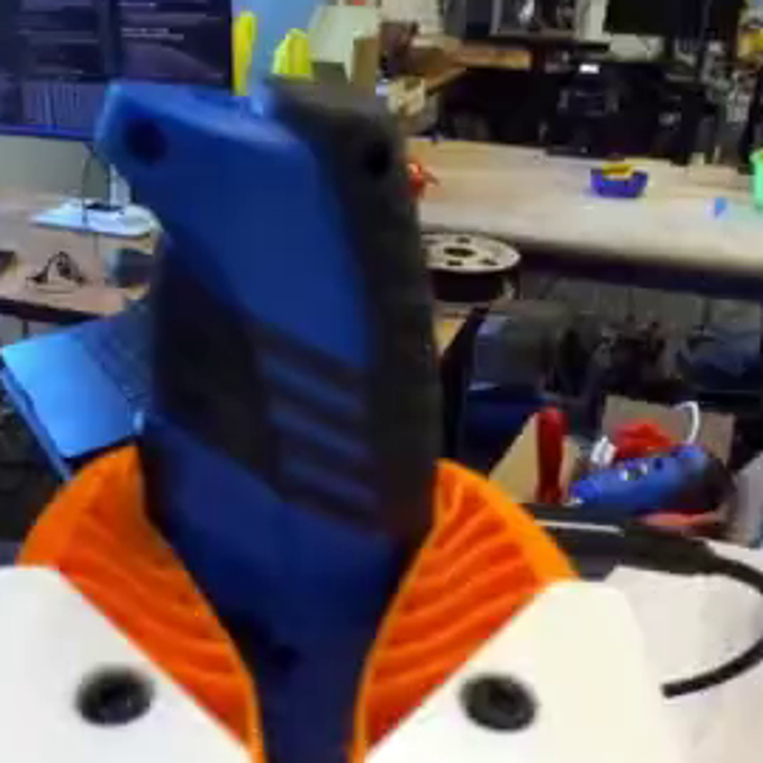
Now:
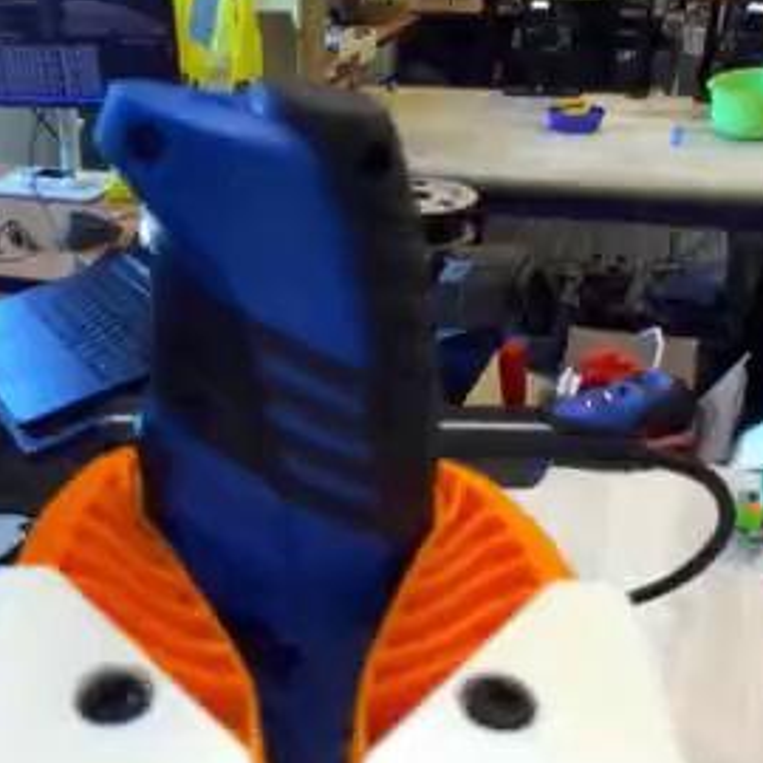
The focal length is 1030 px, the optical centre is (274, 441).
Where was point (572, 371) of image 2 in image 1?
[607, 441]
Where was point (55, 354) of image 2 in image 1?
[100, 390]
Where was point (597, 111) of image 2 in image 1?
[640, 177]
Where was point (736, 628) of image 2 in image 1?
out of view
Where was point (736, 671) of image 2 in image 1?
[762, 757]
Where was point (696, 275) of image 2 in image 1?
[729, 343]
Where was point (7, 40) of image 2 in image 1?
[67, 77]
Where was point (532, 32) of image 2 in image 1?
[580, 95]
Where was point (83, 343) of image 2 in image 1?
[130, 382]
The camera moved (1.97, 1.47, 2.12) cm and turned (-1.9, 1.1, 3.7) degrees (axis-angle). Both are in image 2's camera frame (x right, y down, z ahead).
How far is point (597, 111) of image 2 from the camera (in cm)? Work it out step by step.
Match in image 1: (640, 177)
Lens distortion: small
Without the rotation = (640, 177) rotated by (1.9, -1.1, -3.7) degrees = (602, 120)
Parallax in y = 120 - 111 = 9 px, too small to triangulate
Estimated depth: about 271.8 cm
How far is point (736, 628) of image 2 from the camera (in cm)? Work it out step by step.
Match in image 1: out of view, so can't triangulate
Estimated depth: about 66.7 cm
